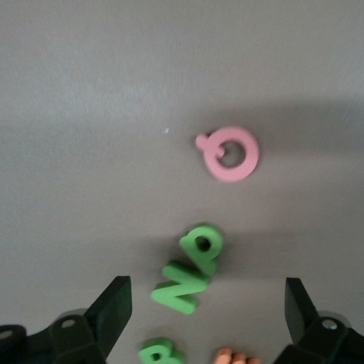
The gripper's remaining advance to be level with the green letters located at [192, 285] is three centimetres.
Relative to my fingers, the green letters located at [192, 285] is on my left.
